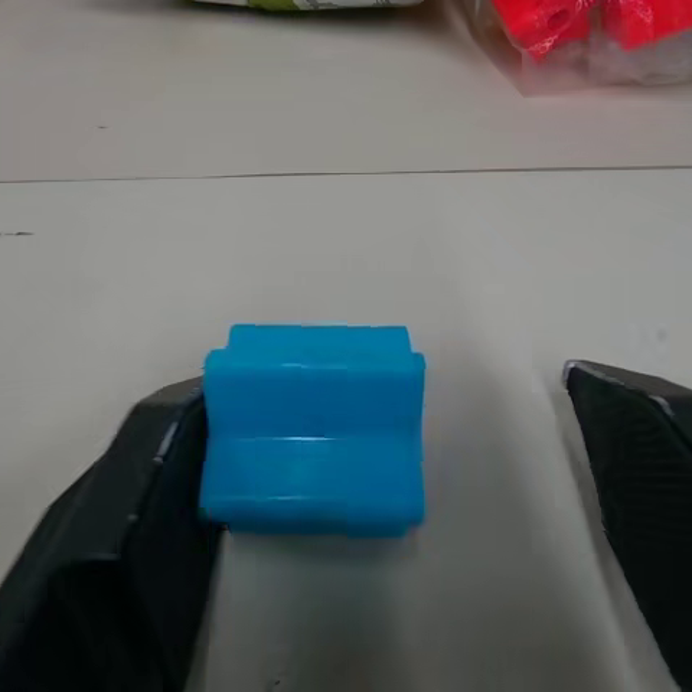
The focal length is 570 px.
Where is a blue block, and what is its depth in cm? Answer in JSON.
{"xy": [315, 427], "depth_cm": 8.4}
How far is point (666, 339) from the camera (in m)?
0.119
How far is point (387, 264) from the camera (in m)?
0.131
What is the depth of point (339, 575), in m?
0.084
